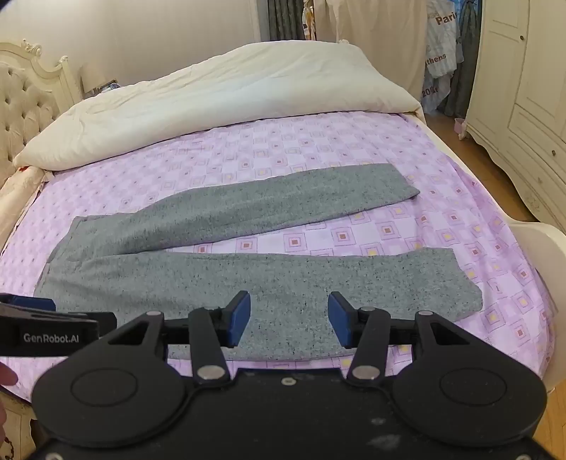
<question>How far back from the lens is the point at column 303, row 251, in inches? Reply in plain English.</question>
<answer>The z-distance from the camera to the point at column 303, row 251 is 16.0 inches.</answer>
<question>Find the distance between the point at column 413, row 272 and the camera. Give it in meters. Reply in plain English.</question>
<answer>The camera sees the point at column 413, row 272 at a depth of 0.351 meters.</answer>
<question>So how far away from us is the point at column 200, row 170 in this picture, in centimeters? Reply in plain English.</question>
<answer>Along the camera's viewing axis, the point at column 200, row 170 is 60.3 centimeters out.</answer>
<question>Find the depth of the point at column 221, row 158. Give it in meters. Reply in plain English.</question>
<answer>The point at column 221, row 158 sits 0.629 meters from the camera.</answer>
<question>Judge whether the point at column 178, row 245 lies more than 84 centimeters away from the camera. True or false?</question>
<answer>False.</answer>
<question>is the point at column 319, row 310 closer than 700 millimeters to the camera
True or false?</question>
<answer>True.</answer>
